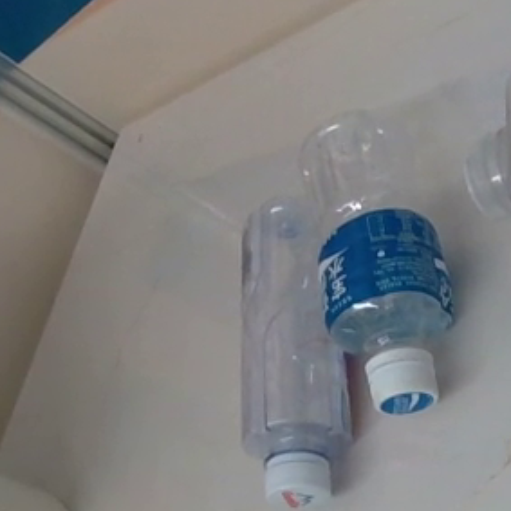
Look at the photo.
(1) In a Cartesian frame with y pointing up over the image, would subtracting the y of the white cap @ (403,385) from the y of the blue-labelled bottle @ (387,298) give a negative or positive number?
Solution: Positive
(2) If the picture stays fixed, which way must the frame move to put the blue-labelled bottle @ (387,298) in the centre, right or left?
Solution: Right
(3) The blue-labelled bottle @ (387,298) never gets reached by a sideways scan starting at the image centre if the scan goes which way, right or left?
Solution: Left
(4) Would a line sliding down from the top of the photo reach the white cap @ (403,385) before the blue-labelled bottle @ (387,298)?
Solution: No
